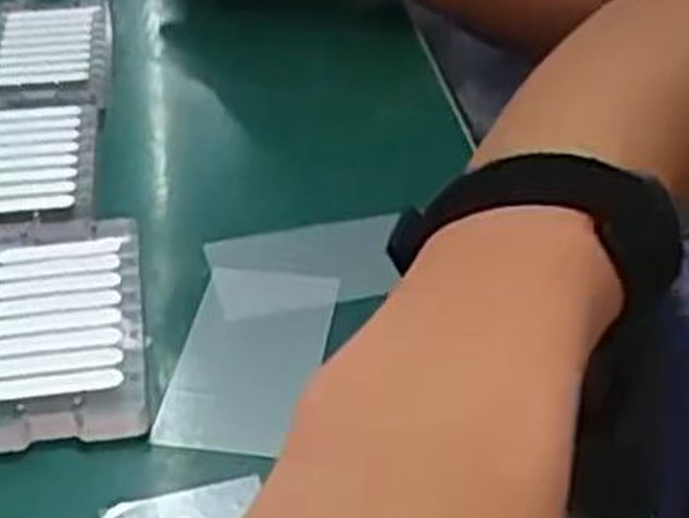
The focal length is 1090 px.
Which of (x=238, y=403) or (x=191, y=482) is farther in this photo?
(x=238, y=403)

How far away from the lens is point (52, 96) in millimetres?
561

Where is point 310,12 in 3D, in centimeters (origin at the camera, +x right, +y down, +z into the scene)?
(-2.3, -16.6, 73.7)

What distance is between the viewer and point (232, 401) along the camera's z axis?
0.455 metres

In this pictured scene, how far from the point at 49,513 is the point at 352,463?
0.592 feet

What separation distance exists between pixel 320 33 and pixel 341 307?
36.0 centimetres

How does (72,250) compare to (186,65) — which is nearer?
(72,250)

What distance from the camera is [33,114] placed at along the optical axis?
1.783 ft

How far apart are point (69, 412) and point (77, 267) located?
85 mm

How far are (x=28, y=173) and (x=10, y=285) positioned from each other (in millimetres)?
84

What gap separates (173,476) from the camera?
0.379m

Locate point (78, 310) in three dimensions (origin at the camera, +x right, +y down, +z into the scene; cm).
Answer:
(-10.4, 2.0, 42.6)

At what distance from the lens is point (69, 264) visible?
448 millimetres

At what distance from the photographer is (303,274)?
46.5cm

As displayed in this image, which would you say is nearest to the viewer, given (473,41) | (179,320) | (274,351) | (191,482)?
(191,482)

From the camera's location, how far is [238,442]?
1.508 ft

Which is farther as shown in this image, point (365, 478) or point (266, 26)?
point (266, 26)

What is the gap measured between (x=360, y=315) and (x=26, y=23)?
0.965 ft

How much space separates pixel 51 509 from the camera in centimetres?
36.1

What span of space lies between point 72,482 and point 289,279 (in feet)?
0.440

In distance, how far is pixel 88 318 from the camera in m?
0.422

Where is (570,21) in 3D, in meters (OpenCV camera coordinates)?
(0.145, -0.152, 0.707)

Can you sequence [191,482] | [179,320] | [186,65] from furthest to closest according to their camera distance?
1. [179,320]
2. [186,65]
3. [191,482]
